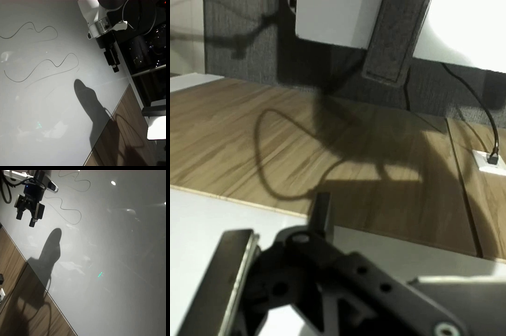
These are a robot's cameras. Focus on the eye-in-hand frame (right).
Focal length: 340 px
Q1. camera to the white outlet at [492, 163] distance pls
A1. 0.910 m.

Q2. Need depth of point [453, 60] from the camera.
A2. 0.405 m.

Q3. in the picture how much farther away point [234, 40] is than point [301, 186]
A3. 0.755 m.

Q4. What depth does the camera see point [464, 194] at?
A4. 0.725 m.

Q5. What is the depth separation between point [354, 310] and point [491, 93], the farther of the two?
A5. 1.182 m.

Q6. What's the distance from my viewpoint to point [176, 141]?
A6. 0.815 m.

